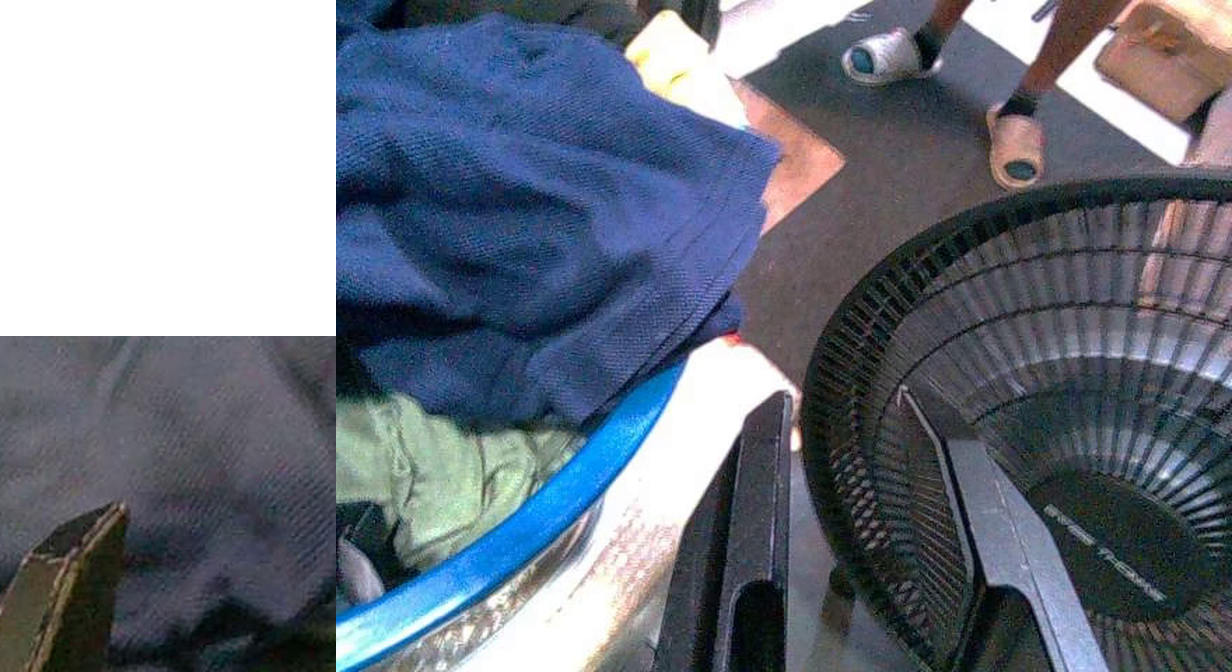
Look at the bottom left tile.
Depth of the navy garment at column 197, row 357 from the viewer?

13.3 centimeters

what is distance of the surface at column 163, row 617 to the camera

13.2 centimeters

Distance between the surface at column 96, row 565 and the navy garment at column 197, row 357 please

5.5 centimeters

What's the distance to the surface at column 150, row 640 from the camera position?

13.3 centimeters

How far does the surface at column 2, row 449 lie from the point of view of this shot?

14.2 centimeters

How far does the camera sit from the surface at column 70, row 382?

14.7 centimeters

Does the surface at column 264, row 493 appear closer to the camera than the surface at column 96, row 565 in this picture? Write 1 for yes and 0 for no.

0

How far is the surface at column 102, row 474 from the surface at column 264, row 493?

3.4 centimeters

